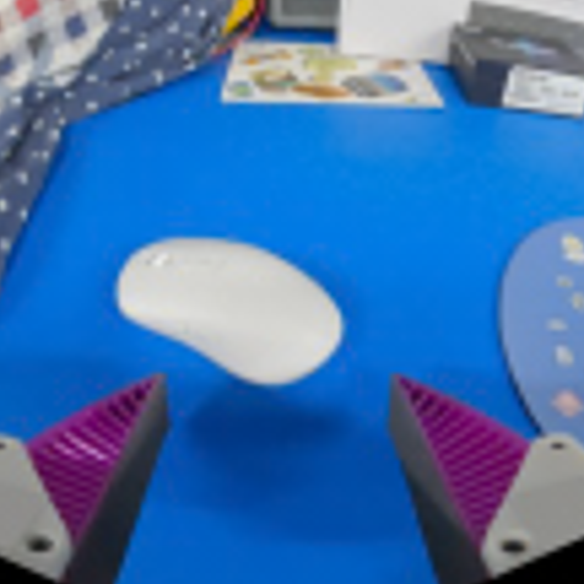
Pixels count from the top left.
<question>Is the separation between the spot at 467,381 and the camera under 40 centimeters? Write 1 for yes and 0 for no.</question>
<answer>1</answer>
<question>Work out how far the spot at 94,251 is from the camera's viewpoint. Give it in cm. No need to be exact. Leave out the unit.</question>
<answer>28</answer>
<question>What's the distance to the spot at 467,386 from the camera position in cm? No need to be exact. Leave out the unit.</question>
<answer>23</answer>
